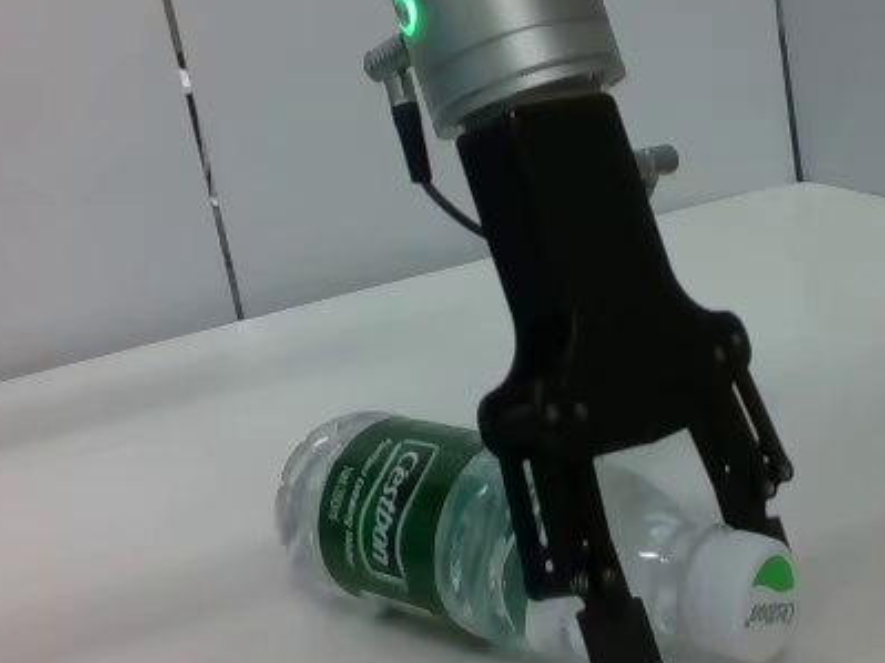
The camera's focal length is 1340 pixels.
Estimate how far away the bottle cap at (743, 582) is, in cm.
34.6
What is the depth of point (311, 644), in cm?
43.3
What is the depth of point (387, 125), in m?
0.877
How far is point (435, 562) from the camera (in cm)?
39.5
